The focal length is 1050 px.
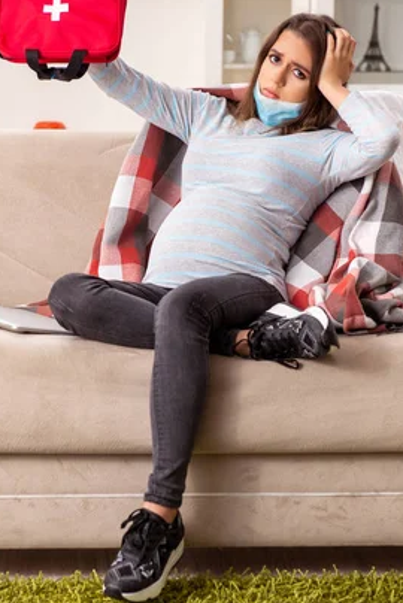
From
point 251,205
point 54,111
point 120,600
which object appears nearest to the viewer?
point 120,600

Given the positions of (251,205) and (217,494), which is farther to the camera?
(251,205)

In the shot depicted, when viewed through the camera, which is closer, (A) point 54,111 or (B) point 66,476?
(B) point 66,476

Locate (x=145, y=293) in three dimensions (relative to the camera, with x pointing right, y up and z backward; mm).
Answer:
(-98, 14, -1836)

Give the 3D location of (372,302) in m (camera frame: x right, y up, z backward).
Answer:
(0.30, 0.00, -1.86)

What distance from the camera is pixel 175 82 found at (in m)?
5.12

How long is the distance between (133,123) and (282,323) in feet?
12.0

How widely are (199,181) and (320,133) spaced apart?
254mm

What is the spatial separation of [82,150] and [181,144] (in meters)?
0.22

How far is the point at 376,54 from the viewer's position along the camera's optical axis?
4.92 metres

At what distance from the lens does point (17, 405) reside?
160 centimetres

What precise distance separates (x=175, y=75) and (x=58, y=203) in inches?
119

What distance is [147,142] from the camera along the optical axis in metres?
2.15

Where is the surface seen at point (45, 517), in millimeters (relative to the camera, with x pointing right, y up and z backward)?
(-243, -336, -1644)

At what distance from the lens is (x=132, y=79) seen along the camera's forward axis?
2060 millimetres

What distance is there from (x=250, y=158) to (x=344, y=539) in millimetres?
754

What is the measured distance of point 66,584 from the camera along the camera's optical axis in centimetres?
160

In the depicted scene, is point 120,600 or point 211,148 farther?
point 211,148

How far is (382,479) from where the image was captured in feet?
5.52

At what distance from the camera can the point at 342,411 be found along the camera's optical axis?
1.63 m

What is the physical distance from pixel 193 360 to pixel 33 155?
0.84m

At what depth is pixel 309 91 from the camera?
206 cm

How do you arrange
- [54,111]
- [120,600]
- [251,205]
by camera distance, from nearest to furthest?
1. [120,600]
2. [251,205]
3. [54,111]
